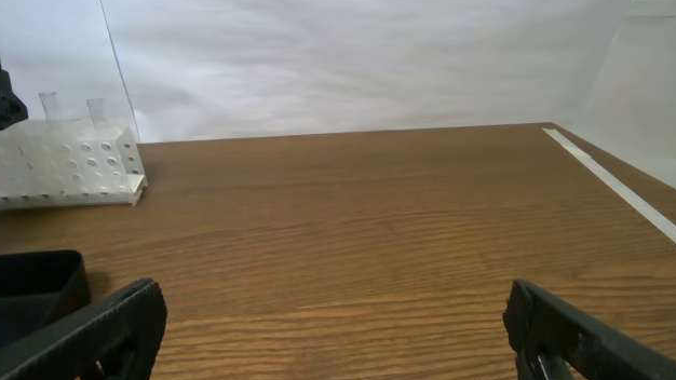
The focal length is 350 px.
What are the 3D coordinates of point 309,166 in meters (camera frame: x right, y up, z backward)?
(-0.043, 0.035, -0.534)

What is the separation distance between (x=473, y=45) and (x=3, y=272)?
67.9cm

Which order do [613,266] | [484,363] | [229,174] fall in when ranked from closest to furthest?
[484,363], [613,266], [229,174]

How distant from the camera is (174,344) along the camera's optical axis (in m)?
0.276

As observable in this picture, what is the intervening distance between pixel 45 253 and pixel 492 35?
2.209 ft

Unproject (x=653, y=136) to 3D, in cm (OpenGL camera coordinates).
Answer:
(68.5, 11.6, -76.3)

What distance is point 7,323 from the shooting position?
0.286 metres

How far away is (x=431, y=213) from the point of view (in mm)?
439

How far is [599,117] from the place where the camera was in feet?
2.372

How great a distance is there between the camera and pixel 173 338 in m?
0.280

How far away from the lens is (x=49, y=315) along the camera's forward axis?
0.241 meters

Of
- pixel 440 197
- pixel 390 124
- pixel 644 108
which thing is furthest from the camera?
pixel 644 108

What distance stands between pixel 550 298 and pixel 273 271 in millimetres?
295

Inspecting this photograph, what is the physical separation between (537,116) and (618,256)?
40.5 centimetres

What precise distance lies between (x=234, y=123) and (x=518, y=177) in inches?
18.28

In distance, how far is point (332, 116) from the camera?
0.632 metres

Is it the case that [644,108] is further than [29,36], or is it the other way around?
[644,108]

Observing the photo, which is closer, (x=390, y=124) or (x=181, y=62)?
(x=181, y=62)

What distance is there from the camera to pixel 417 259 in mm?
368

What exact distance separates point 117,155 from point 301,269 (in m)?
0.252

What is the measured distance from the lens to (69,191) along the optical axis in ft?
1.368

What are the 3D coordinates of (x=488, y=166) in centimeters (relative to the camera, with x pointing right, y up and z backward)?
(23.4, 3.6, -54.8)
